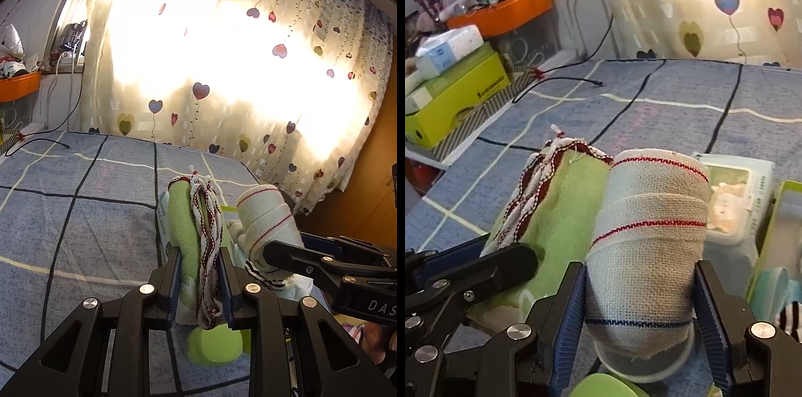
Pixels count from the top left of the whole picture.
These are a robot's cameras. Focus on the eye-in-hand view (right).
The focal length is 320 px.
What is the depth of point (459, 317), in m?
0.106
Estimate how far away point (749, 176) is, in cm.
27.3
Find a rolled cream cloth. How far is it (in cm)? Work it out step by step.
Pixel: (649, 229)
Opposite edges: (585, 256), (693, 270)
Size in pixels = sqrt((693 - 585)**2 + (270 - 256)**2) = 109 px
True size ~ 4.0 cm
Distance = focal length * true size / size in pixels = 320 * 4.0 / 109 = 11.7 cm
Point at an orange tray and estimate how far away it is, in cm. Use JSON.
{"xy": [514, 12], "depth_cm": 63.4}
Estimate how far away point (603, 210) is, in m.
0.123
